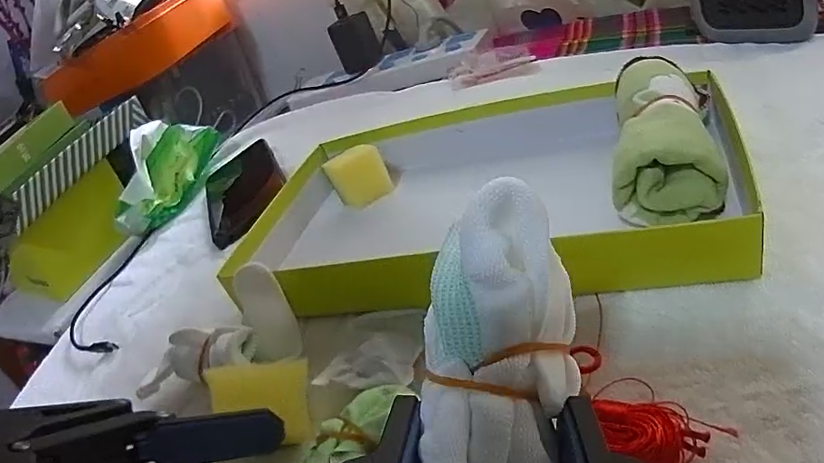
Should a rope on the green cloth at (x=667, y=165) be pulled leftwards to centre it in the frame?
yes
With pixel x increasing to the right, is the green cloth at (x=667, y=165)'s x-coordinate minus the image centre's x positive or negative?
positive
